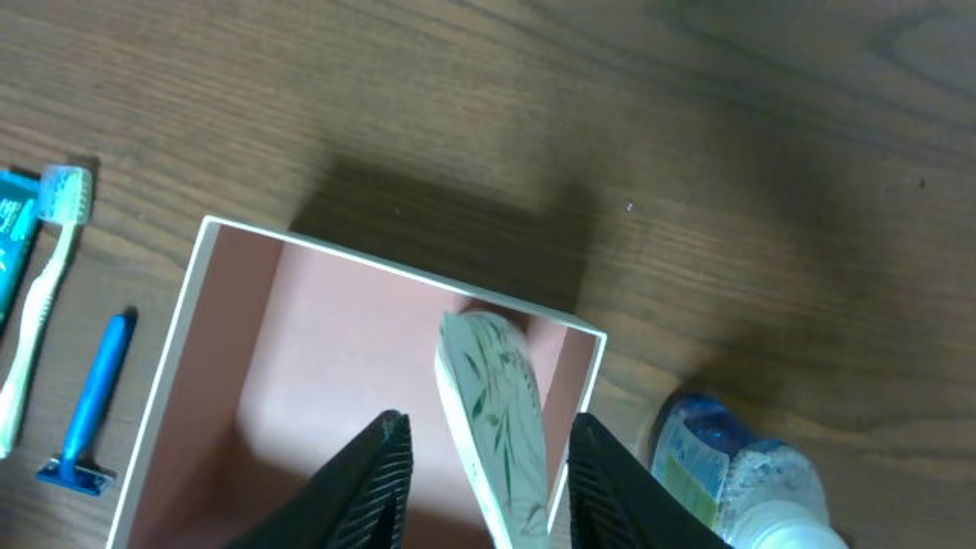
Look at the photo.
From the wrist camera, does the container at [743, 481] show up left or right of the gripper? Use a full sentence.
Compared with the jaws, the container at [743, 481] is off to the right.
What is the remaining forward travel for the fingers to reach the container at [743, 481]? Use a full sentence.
In the gripper's forward direction, the gap from the tips to the container at [743, 481] measures 3.3 inches.
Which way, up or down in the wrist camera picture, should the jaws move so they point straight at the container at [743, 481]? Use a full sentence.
Aiming the end effector at the container at [743, 481] requires, in the camera image, a move down.
